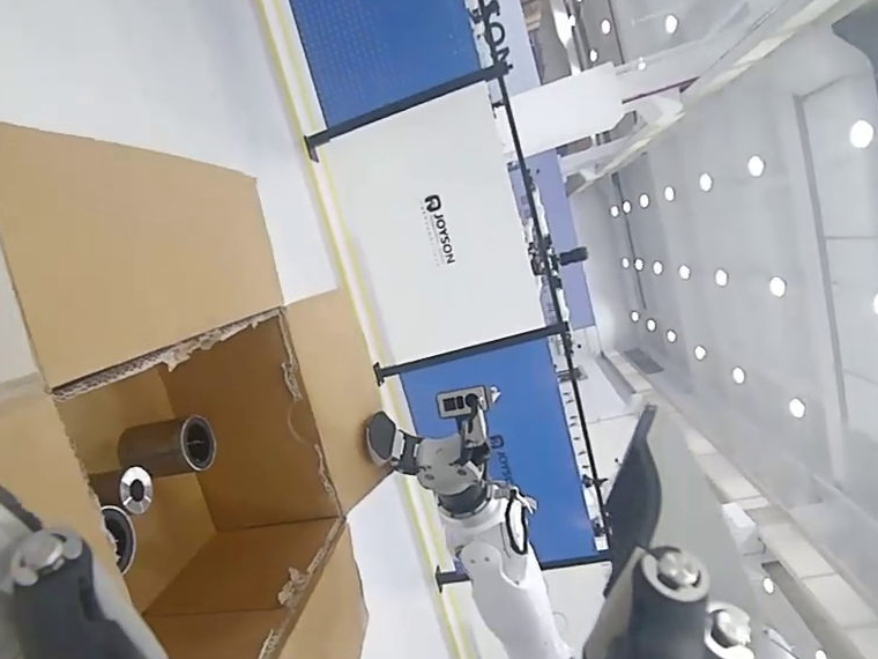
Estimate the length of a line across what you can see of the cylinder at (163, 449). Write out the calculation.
Actual size ≈ 8.3 cm
Opposite edges: (119, 458), (214, 440)
Size in pixels = √((214 - 119)² + (458 - 440)²) = 97 px
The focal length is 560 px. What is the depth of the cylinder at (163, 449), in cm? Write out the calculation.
Depth = focal length · actual size / size in pixels = 560 · 8.3 / 97 = 47.9 cm
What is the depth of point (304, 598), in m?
0.46
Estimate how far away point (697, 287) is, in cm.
689.2
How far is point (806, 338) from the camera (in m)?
5.48
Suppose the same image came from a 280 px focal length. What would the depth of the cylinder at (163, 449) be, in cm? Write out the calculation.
Depth = focal length · actual size / size in pixels = 280 · 8.3 / 97 = 24.0 cm
